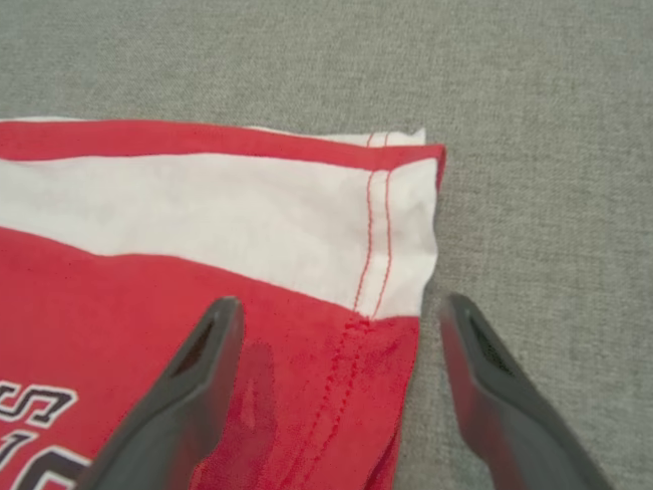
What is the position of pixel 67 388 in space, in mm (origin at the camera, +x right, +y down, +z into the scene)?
(-60, 33, 112)

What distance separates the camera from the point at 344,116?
0.174m

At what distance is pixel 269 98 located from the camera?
18.4 centimetres

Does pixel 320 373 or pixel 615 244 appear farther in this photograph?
pixel 615 244

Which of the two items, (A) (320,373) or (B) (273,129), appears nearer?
(A) (320,373)

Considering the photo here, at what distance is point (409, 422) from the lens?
119mm

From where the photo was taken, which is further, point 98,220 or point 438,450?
point 98,220

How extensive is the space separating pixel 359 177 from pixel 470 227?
3.8 centimetres

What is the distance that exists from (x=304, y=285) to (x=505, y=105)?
95 mm

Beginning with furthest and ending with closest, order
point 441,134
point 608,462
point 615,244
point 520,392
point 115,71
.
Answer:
point 115,71 > point 441,134 > point 615,244 > point 608,462 > point 520,392

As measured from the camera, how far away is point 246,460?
105 mm

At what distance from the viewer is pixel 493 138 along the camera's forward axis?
0.161 m

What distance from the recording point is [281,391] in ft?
0.373

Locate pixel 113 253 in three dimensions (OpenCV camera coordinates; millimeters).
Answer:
(-59, 2, 138)

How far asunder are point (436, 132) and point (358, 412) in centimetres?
9.7

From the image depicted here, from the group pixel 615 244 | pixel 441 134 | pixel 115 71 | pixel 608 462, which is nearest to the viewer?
pixel 608 462

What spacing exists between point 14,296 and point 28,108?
0.103 meters

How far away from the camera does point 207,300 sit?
0.412ft

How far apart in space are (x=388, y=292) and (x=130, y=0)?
0.203 m

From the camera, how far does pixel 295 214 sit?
0.134 m

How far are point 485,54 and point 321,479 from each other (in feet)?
0.508

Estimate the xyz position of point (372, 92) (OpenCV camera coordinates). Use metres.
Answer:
(0.016, -0.054, 0.179)

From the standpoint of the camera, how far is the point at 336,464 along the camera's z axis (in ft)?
0.341
